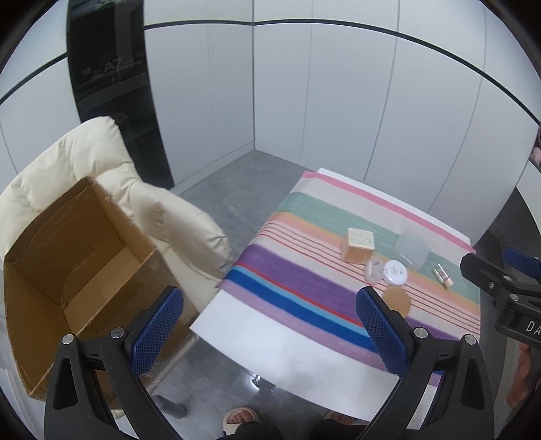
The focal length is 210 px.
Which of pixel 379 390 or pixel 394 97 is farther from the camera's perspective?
pixel 394 97

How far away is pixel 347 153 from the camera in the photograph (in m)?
1.162

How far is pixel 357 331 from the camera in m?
0.286

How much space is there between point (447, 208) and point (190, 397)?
5.155ft

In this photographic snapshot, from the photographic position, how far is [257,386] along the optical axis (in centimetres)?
56.5

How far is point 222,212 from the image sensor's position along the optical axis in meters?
1.131

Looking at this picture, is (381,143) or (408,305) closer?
(408,305)

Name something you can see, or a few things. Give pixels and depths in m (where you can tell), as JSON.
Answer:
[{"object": "open cardboard box", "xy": [78, 257]}, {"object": "dark glass column", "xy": [108, 85]}, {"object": "cream chair", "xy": [162, 210], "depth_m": 0.382}]

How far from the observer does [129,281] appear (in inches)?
6.21

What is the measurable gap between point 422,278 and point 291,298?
29.1 centimetres

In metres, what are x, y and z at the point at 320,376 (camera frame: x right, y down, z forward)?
(0.075, 0.217, 0.242)

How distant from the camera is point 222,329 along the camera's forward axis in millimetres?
292

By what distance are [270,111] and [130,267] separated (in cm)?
132.7

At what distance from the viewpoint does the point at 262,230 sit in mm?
439

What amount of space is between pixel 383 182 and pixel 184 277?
1.202m

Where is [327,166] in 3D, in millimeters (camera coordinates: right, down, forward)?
(394, -416, 1318)

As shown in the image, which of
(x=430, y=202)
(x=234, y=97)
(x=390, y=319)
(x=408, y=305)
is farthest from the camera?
(x=234, y=97)

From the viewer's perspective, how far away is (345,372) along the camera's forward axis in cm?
24.3
